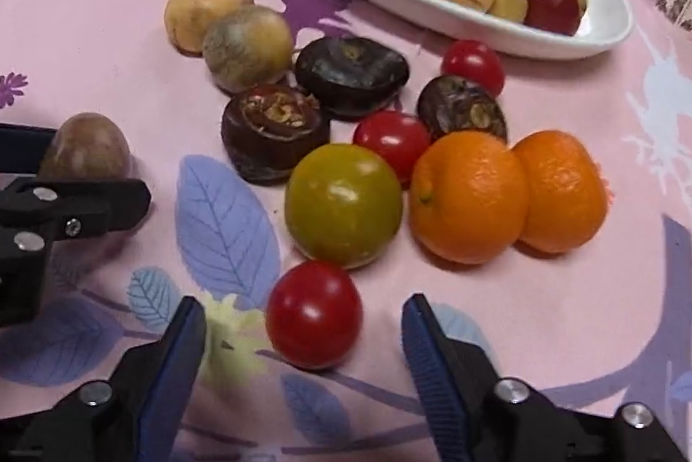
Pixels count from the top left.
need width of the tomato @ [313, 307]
around 1.1 inches
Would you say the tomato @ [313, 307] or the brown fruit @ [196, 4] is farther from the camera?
the brown fruit
